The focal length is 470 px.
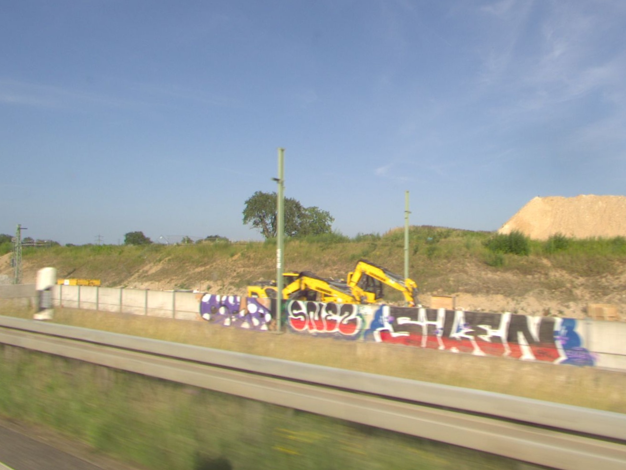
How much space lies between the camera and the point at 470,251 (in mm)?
45581

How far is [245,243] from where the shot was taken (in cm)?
7235

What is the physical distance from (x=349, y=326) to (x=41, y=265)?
265 ft

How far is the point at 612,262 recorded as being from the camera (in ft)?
132

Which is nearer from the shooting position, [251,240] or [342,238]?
[342,238]

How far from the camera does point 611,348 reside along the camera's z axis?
13674 mm

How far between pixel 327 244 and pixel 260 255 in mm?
9982

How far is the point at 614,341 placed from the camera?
13653 millimetres

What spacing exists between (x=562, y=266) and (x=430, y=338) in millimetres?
30882

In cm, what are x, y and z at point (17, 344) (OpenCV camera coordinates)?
(-324, 117, 547)

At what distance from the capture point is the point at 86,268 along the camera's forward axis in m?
76.6

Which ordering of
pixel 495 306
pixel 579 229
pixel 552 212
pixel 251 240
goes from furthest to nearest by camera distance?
pixel 251 240 > pixel 552 212 > pixel 579 229 > pixel 495 306

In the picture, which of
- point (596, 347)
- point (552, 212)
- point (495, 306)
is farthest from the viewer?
point (552, 212)

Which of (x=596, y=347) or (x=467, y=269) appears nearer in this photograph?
(x=596, y=347)

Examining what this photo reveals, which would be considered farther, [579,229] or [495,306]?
[579,229]

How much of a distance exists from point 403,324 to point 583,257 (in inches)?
1289

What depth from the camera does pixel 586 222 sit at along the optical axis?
53450 mm

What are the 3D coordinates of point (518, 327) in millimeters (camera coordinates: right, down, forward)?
(7106, 3082, 15408)

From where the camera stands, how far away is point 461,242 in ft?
154

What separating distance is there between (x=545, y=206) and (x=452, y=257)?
22.6m

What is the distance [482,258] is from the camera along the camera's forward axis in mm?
43988

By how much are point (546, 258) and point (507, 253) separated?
3679mm

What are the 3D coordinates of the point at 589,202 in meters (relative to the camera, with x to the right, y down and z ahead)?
(35.24, -3.96, 56.27)
